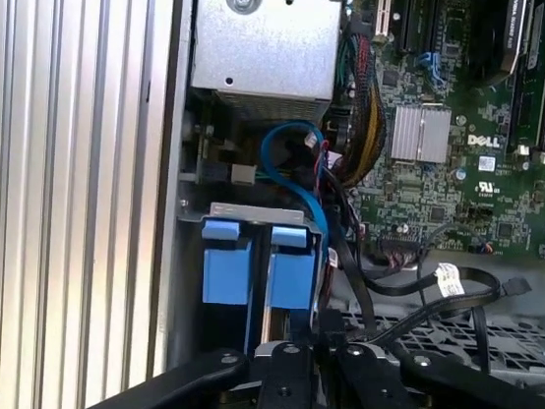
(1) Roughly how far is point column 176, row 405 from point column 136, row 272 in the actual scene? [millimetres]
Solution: 274 mm
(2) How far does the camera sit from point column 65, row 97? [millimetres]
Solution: 339 mm
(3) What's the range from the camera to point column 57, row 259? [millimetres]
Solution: 350 mm
